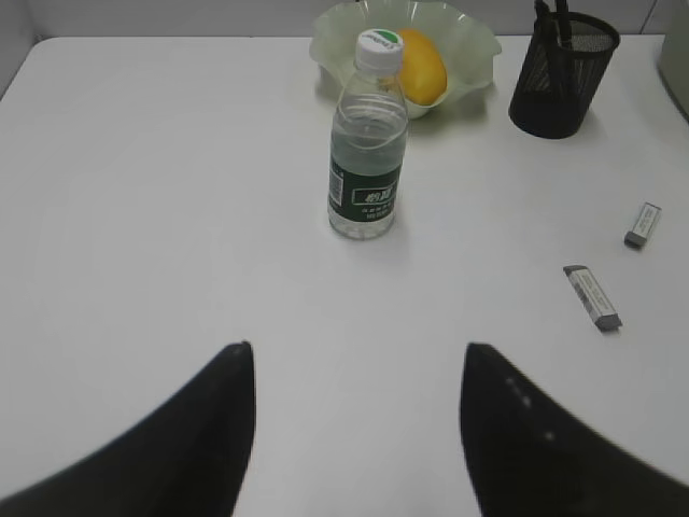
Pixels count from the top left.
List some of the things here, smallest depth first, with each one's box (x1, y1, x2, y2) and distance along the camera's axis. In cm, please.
clear plastic water bottle: [328, 29, 408, 239], 37.9 cm
black mesh pen holder: [509, 13, 620, 139], 52.2 cm
yellow mango: [397, 28, 447, 106], 55.2 cm
pale green bowl: [310, 0, 502, 118], 61.3 cm

